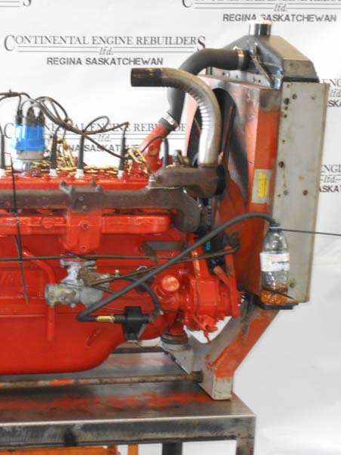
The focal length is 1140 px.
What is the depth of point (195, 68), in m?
2.893
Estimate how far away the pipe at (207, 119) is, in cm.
274.4
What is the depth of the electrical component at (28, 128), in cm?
286.3
